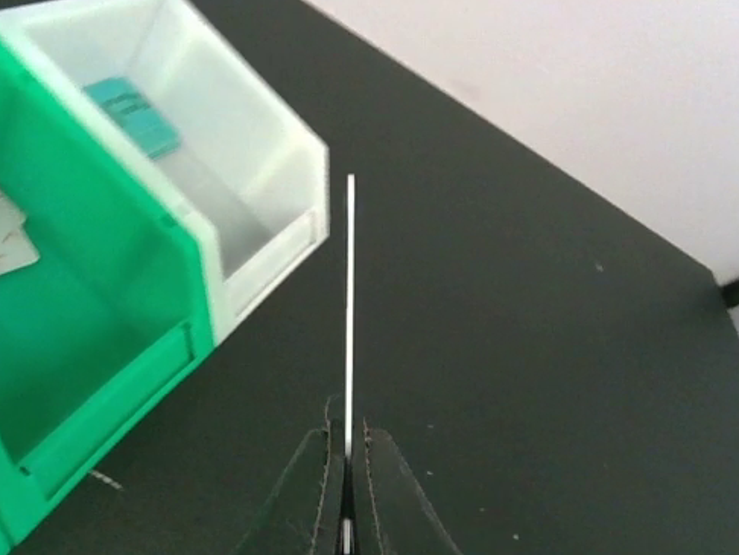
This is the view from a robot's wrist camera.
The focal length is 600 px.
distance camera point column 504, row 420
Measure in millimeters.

456 mm from the camera.

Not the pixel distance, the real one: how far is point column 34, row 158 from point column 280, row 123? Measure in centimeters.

Estimated: 13.8 cm.

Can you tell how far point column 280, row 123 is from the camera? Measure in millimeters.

Somewhere near 354 mm.

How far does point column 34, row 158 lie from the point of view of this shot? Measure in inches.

About 10.7 in from the camera.

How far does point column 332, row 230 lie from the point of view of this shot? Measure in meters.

Approximately 0.444 m.

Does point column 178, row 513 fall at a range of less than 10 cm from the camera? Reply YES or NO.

NO

